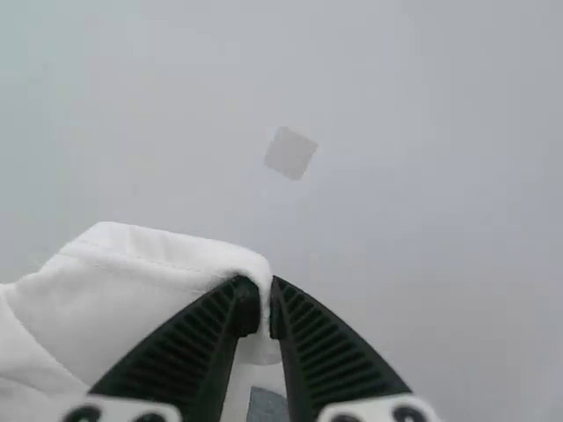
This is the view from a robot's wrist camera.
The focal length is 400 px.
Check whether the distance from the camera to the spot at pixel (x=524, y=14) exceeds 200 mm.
Yep
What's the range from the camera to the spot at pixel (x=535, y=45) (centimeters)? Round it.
~50 cm
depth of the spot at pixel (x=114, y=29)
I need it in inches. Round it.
~20 in
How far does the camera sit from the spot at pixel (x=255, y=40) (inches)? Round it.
~20 in
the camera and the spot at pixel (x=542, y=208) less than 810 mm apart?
Yep
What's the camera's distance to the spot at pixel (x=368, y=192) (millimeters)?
~555 mm
